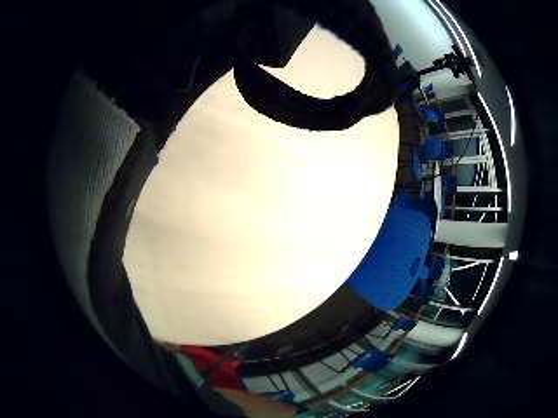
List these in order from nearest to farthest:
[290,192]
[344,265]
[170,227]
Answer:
[170,227]
[290,192]
[344,265]

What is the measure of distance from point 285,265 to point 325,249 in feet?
0.22

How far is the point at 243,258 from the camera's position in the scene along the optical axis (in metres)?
0.13

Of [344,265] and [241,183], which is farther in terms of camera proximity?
[344,265]

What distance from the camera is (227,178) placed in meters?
0.12

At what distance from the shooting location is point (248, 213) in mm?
129

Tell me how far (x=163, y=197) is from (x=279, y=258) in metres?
0.14

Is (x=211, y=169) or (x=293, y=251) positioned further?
(x=293, y=251)

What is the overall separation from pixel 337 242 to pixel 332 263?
3.8 cm

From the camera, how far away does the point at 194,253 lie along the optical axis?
107mm

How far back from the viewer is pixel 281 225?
14.8 centimetres

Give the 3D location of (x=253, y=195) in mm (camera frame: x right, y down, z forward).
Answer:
(-30, -5, 130)

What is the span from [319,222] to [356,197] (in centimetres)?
8.8

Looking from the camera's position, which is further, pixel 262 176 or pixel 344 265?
pixel 344 265

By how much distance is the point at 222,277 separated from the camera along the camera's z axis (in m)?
0.12

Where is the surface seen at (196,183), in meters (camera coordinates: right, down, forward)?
(-0.078, -0.016, 0.104)

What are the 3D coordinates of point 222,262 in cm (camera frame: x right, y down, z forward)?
(-6.3, 6.3, 12.0)

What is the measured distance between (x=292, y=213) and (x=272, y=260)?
6.1 centimetres

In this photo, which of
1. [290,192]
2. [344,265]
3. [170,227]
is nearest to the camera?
[170,227]

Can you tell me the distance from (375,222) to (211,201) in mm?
307

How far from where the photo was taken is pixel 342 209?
0.627ft

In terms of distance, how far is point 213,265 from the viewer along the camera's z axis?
11.6cm

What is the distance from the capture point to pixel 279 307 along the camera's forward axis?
0.529 feet
